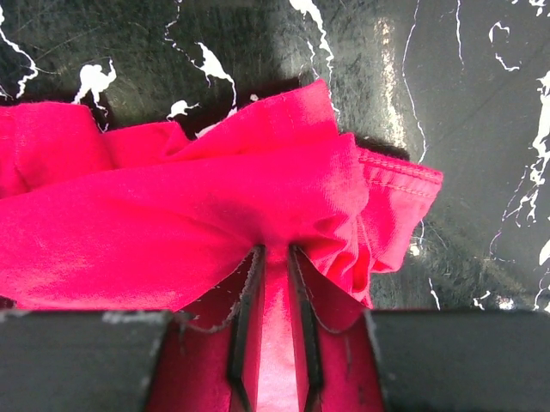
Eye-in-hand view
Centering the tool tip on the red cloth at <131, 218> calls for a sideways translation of 5 cm to the left.
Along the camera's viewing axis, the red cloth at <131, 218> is 12 cm out.
